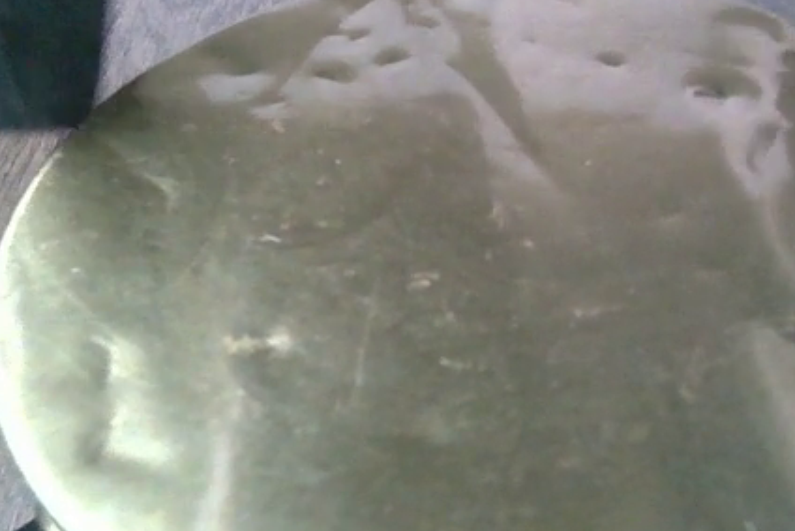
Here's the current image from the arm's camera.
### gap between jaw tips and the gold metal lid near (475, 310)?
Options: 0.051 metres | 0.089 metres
0.051 metres

